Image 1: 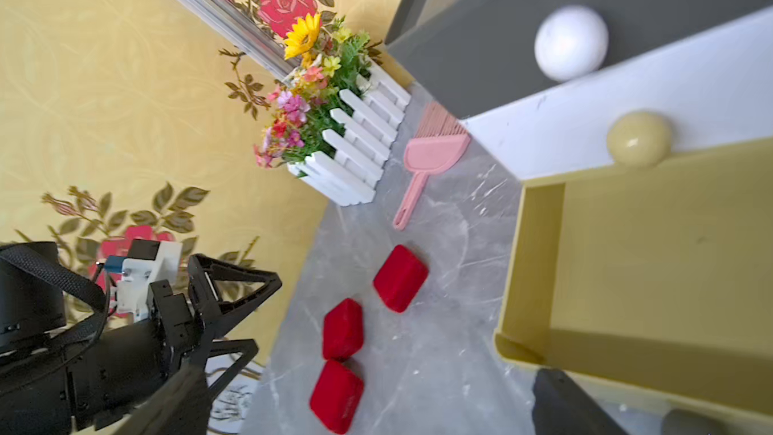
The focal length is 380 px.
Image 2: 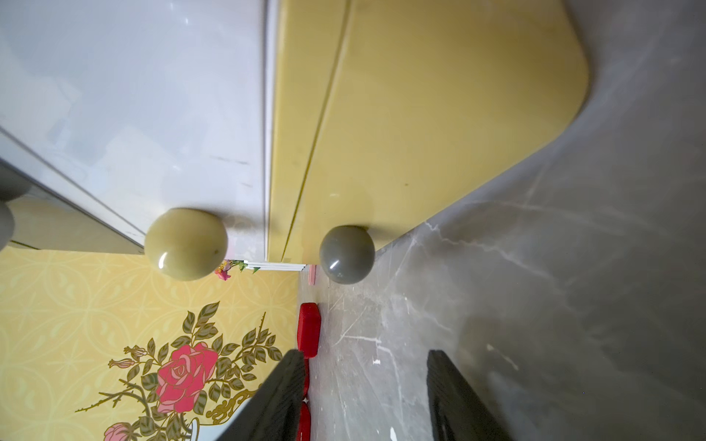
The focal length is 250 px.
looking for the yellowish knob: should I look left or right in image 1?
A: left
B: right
B

